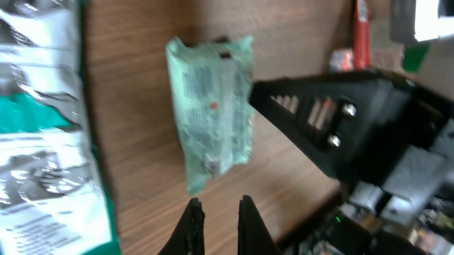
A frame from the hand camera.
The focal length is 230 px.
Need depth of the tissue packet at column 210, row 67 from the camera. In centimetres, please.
~16.4 centimetres.

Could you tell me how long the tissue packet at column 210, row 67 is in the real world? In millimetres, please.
~109 millimetres.

